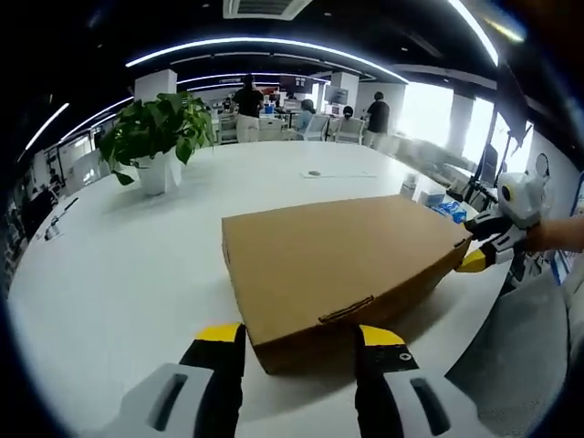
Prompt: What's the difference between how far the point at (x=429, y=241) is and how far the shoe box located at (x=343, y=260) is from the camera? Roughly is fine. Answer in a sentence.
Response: Relative to the camera, the point at (x=429, y=241) is deeper than the shoe box located at (x=343, y=260) by 3 cm.

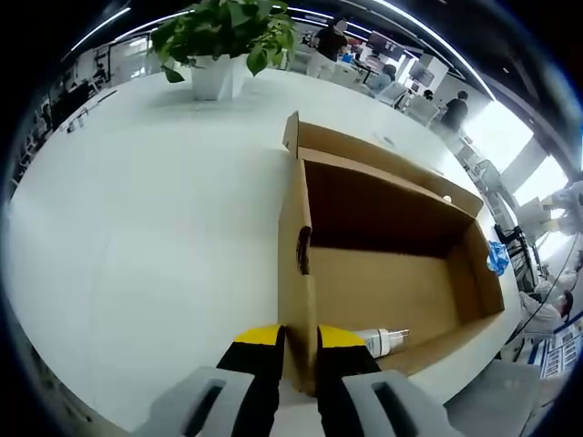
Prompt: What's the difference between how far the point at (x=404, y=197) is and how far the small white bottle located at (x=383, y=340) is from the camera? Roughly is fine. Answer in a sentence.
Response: Relative to the camera, the point at (x=404, y=197) is deeper than the small white bottle located at (x=383, y=340) by 3 cm.

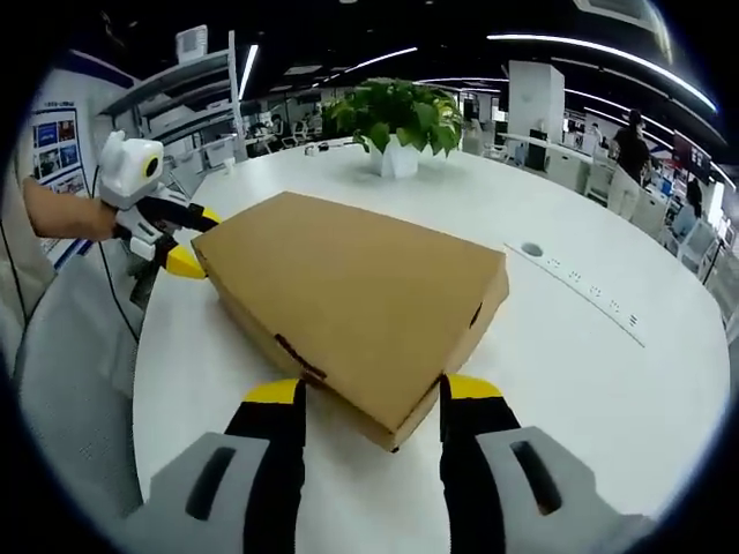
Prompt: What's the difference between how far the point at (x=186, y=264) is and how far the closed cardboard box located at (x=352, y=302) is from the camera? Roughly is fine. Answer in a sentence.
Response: Relative to the camera, the point at (x=186, y=264) is deeper than the closed cardboard box located at (x=352, y=302) by 6 cm.

